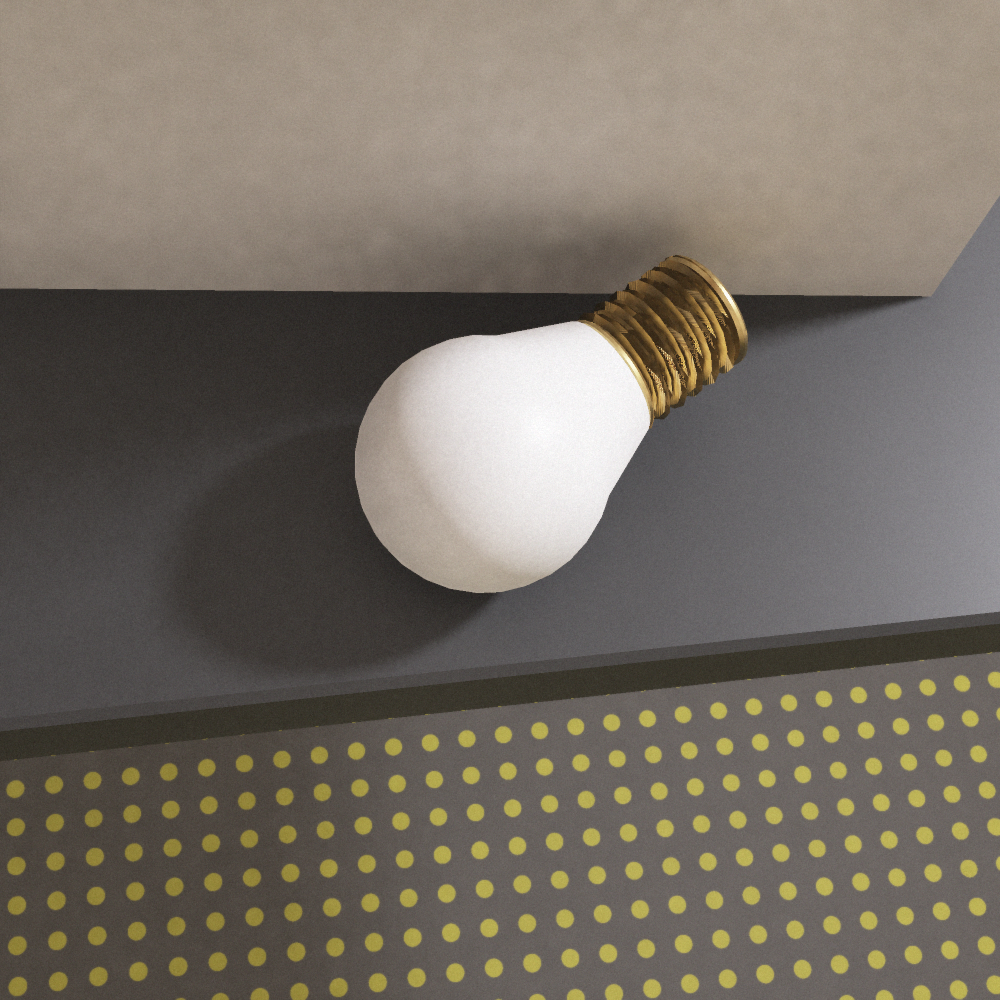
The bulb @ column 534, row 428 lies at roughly 10.3 in from the camera.
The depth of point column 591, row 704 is 46.5 in.
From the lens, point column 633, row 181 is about 11.2 in away.
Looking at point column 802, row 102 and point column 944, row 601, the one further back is point column 944, row 601.
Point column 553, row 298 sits 12.7 in from the camera.
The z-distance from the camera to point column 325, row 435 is 12.2 in.
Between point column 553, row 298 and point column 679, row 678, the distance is 3.4 in.
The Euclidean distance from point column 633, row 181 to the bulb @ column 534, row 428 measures 2.2 in.
